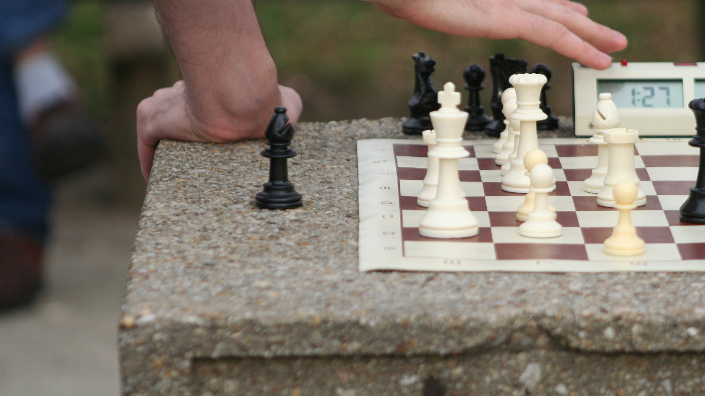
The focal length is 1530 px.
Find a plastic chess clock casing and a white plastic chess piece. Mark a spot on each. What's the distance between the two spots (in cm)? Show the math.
Plastic chess clock casing: at (691, 81), depth ≈ 113.9 cm
White plastic chess piece: at (448, 187), depth ≈ 91.5 cm
Offset in the image plane ≈ 19.6 cm
Depth offset = 113.9 - 91.5 = 22.4 cm
Total distance = √(offset in the image plane² + depth offset²) = √(19.6² + 22.4²) = 29.8 cm
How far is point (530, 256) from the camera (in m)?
0.878
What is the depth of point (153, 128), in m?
1.139
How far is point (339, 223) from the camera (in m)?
0.942
